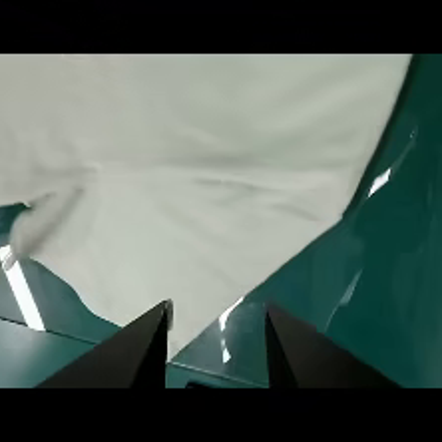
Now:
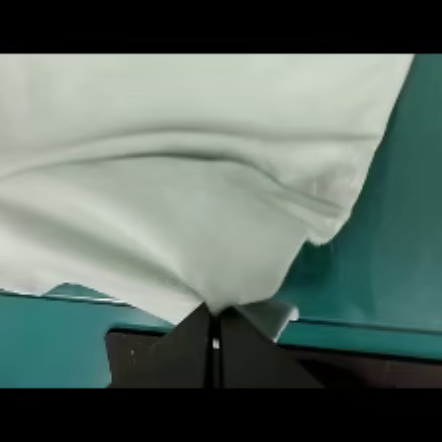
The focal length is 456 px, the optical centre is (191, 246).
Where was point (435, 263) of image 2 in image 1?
out of view
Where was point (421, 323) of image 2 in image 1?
out of view
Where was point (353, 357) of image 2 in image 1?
out of view
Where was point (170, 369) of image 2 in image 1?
on the gripper
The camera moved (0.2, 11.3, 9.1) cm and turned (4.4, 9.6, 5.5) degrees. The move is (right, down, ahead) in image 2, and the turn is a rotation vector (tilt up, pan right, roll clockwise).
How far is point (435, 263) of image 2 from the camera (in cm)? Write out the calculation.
In image 1: out of view, so can't triangulate
Depth by eye ~ 24.5 cm
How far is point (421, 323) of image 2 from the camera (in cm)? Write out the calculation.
In image 1: out of view, so can't triangulate
Depth by eye ~ 26.5 cm
